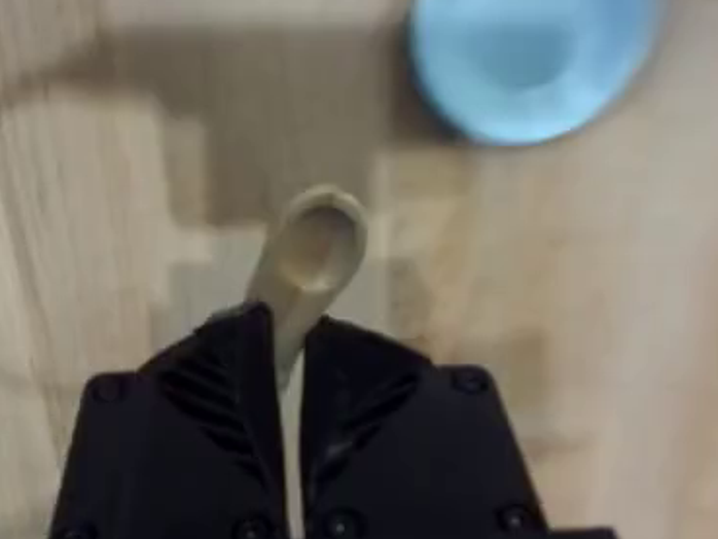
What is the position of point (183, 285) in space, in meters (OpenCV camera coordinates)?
(-0.066, 0.006, 0.264)

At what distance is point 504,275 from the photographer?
28.9 cm

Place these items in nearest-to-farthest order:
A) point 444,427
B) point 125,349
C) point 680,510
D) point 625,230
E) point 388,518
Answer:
point 388,518, point 444,427, point 125,349, point 625,230, point 680,510

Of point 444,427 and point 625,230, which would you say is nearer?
point 444,427

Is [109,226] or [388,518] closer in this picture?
[388,518]

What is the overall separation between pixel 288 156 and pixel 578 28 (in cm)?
10.7

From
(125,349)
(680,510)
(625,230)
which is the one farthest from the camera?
(680,510)

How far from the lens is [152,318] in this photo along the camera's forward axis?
0.875ft

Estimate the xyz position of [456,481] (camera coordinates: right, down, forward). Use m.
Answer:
(0.016, 0.036, 0.122)

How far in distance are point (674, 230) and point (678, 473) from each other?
12.2 centimetres

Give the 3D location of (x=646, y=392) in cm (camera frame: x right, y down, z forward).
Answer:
(12.3, 5.3, 32.3)

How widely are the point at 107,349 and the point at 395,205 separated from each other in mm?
124

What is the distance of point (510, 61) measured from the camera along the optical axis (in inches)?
9.85

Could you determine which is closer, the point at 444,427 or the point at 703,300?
the point at 444,427

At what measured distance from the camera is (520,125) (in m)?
0.256

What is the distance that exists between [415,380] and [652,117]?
17.7 centimetres

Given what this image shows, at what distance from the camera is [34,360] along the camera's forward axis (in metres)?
0.264

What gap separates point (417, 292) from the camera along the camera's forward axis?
284mm

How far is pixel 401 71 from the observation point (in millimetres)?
249

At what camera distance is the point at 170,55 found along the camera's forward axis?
0.763ft

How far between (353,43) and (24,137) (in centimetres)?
11.7

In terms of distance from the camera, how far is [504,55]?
9.80 inches

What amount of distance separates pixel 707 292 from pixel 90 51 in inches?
10.14
